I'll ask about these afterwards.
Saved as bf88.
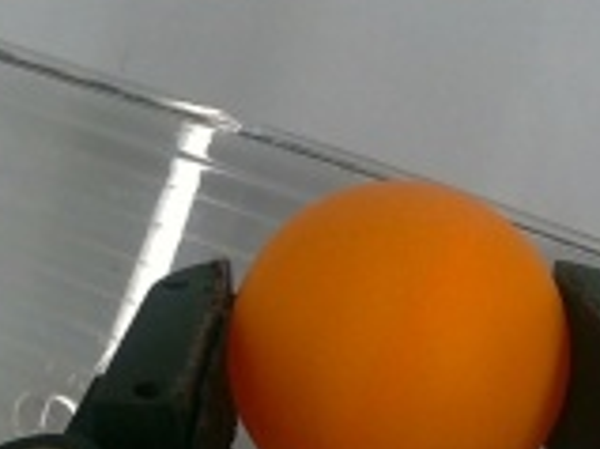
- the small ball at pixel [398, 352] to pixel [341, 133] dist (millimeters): 136
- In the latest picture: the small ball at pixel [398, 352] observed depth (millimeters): 74
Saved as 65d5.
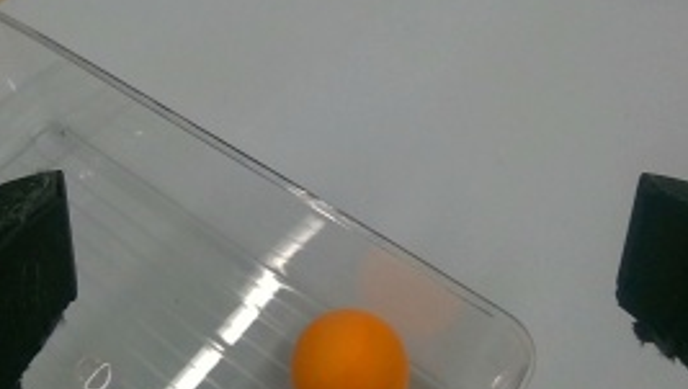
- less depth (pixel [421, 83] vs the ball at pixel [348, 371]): ball at pixel [348, 371]
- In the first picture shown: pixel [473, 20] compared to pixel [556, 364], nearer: pixel [556, 364]
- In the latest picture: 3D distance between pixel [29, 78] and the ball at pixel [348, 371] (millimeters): 264
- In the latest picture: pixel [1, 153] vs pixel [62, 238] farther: pixel [1, 153]
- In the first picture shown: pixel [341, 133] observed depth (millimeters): 206
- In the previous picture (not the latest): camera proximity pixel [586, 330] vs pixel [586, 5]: pixel [586, 330]
